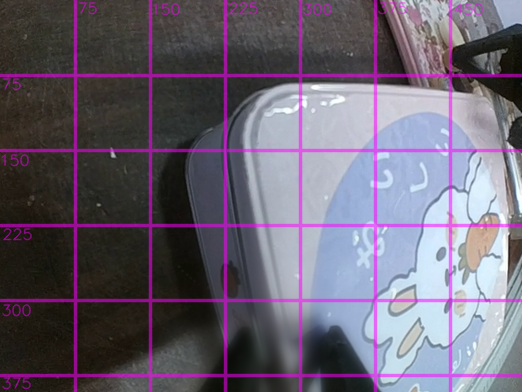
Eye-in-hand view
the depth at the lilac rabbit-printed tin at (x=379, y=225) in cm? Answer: around 11.1cm
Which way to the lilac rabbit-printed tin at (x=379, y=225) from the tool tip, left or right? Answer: right
